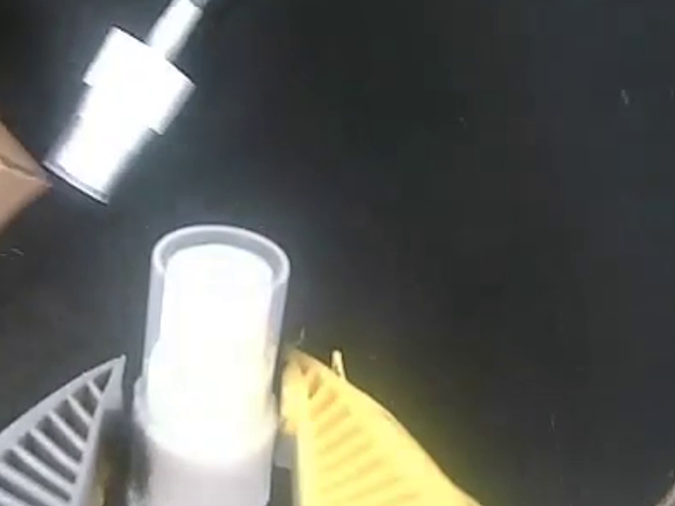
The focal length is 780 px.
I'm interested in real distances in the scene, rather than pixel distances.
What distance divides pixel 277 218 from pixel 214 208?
1.9cm

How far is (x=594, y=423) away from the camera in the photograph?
23.5 centimetres

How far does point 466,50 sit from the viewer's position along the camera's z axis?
238mm

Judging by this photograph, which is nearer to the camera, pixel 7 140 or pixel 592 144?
pixel 7 140

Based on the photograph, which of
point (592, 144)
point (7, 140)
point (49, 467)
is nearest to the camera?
point (49, 467)

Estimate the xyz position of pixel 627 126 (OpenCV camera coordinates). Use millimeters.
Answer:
(83, -36, 241)

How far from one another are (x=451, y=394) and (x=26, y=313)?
126 millimetres

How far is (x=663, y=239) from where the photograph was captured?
0.240 meters

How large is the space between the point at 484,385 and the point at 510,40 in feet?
0.330

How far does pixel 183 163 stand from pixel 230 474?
0.427 feet

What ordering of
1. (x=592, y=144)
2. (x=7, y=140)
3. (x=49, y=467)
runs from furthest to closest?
1. (x=592, y=144)
2. (x=7, y=140)
3. (x=49, y=467)

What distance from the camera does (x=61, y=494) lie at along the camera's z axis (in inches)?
3.70

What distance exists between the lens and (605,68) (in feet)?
0.791

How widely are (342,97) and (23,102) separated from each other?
95 millimetres

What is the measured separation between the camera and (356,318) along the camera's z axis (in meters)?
0.230

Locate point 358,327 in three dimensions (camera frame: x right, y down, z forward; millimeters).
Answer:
(6, 22, 230)

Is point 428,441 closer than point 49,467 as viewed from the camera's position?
No

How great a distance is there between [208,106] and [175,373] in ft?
0.436

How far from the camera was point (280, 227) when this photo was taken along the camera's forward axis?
23.0 cm

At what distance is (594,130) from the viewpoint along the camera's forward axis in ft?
0.787

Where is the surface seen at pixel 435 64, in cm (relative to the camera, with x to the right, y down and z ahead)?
(2.8, -5.5, 23.6)

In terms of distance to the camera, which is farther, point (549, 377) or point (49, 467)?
point (549, 377)

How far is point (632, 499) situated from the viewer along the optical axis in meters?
0.236
